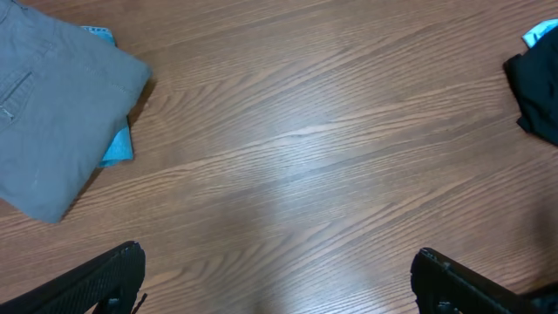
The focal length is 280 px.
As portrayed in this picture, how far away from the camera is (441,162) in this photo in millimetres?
487

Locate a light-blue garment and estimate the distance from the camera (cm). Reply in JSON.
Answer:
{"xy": [118, 149], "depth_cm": 44.3}

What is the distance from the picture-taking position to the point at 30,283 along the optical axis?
447 mm

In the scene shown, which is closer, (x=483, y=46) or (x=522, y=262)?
(x=522, y=262)

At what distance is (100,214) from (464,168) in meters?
0.619

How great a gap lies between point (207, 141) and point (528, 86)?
56.3cm

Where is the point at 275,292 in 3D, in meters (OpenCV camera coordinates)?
(-0.008, 0.218, 0.456)

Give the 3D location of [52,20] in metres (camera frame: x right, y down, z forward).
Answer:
(-0.319, -0.193, 0.393)

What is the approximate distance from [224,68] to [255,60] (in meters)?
0.057

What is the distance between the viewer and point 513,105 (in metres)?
0.503

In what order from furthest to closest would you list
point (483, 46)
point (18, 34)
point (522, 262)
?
point (483, 46), point (522, 262), point (18, 34)

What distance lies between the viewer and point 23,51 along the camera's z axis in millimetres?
386

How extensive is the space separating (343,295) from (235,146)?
301 mm

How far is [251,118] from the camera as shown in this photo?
0.487m

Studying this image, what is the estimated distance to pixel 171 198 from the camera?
0.468 m

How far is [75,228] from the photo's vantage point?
45.8cm

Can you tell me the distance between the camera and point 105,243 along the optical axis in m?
0.457

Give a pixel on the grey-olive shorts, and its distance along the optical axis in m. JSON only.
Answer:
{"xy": [52, 113], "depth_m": 0.399}

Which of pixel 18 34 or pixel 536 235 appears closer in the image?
pixel 18 34
